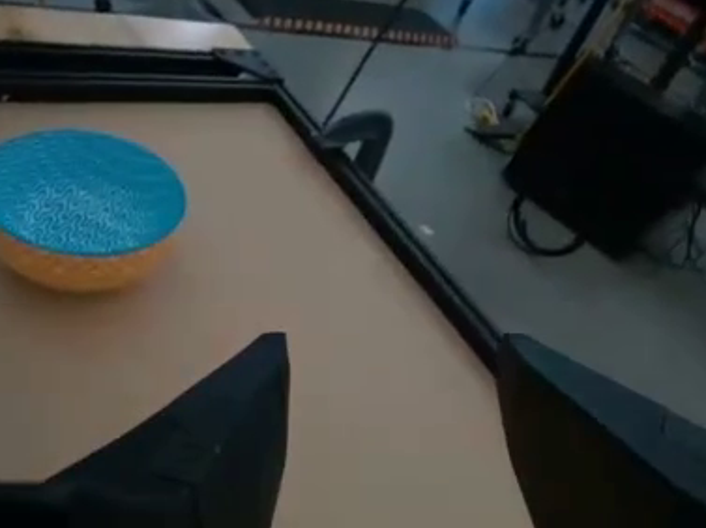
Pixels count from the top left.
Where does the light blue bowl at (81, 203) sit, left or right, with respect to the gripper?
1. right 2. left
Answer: 2
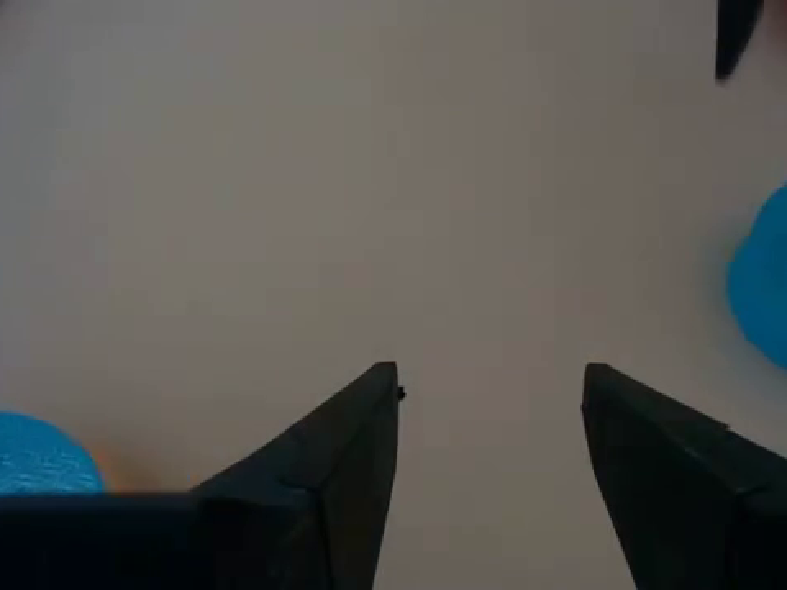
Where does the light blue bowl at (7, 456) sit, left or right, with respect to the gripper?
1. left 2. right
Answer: 1
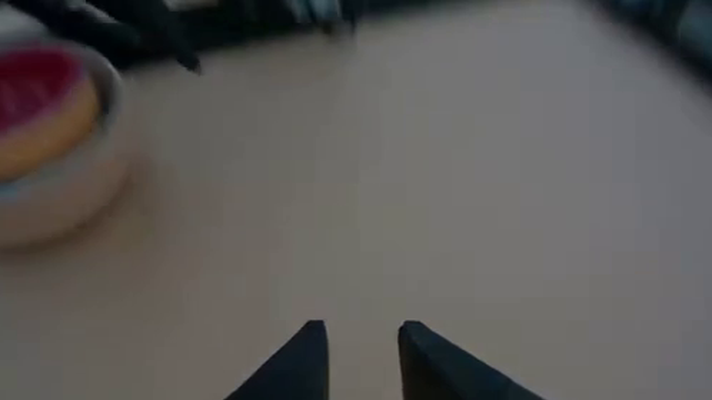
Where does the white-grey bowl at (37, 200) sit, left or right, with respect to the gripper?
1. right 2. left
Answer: 2
